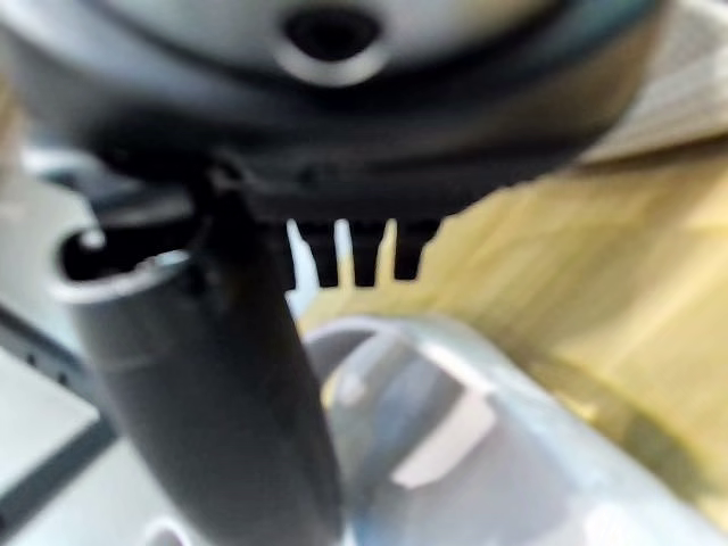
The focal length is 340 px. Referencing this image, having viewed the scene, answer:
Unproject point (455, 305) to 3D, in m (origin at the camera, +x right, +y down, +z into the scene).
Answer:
(0.059, 0.013, 0.216)

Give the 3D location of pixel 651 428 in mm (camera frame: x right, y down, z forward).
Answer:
(82, 41, 96)

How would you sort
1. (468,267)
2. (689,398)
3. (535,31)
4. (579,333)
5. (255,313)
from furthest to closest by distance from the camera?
1. (468,267)
2. (579,333)
3. (689,398)
4. (255,313)
5. (535,31)

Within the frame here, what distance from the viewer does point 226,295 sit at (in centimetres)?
5.9

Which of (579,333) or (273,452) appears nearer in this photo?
(273,452)

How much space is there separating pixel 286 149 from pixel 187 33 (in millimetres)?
17

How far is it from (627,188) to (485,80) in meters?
0.140

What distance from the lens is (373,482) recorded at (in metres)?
0.144

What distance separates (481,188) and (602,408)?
0.094m

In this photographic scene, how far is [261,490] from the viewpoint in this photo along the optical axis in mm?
76

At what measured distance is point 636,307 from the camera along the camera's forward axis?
0.117 metres

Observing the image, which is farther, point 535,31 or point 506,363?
point 506,363

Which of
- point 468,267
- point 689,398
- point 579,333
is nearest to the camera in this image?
point 689,398

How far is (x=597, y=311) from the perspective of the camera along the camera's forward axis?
128mm

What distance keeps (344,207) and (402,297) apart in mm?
215

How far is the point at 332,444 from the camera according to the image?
3.64 inches

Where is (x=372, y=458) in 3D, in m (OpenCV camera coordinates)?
(0.005, 0.077, 0.151)

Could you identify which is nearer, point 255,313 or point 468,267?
point 255,313

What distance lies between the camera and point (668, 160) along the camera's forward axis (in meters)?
0.132

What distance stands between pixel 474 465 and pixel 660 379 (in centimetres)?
6.3

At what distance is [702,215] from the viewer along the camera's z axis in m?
0.112

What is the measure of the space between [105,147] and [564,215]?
183 millimetres

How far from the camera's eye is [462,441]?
0.128 m
